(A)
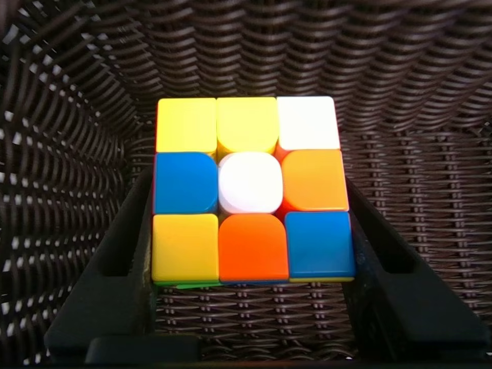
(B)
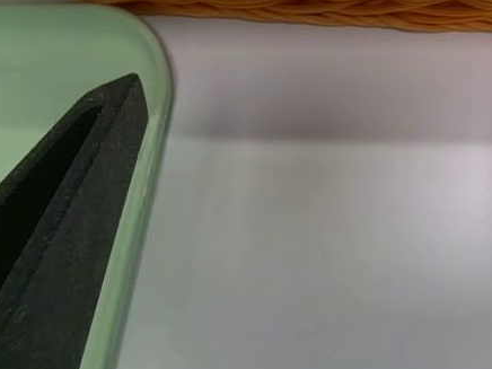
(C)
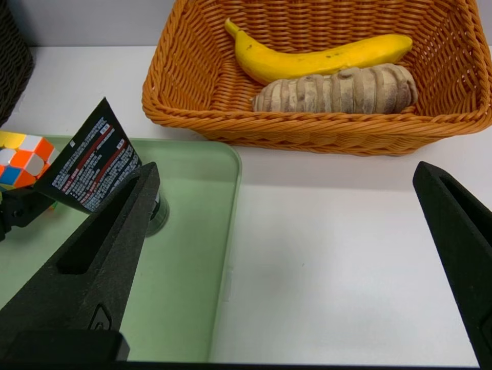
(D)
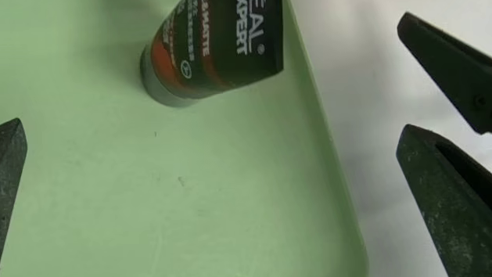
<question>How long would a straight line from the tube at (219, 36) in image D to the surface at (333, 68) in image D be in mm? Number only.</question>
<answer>174</answer>
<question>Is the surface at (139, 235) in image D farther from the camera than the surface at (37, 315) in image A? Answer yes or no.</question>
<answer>Yes.</answer>
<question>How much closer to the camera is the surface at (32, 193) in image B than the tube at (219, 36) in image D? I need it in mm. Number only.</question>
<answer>139</answer>
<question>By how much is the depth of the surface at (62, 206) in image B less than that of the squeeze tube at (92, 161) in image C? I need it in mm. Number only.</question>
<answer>149</answer>
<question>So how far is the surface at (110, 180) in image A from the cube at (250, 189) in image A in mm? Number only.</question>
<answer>121</answer>
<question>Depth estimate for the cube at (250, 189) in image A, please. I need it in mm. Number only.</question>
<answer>98</answer>
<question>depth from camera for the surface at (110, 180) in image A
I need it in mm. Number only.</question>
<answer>188</answer>
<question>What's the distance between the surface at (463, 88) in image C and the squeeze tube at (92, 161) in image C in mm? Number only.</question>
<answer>307</answer>
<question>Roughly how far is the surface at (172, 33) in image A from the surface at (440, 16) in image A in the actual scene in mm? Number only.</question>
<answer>107</answer>
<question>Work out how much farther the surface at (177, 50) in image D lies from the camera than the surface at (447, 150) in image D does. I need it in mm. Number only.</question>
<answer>149</answer>
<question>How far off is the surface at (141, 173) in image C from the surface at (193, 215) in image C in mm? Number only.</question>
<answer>229</answer>
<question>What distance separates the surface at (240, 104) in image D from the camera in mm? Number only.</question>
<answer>343</answer>
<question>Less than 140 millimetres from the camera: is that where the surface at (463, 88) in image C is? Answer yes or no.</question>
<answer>No.</answer>
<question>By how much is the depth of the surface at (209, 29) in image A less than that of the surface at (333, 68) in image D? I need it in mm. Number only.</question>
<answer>252</answer>
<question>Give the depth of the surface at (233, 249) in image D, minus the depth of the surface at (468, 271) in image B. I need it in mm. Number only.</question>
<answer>113</answer>
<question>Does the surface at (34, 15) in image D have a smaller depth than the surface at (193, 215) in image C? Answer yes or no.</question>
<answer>Yes.</answer>
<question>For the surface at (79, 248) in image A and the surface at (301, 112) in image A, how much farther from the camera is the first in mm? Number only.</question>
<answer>48</answer>
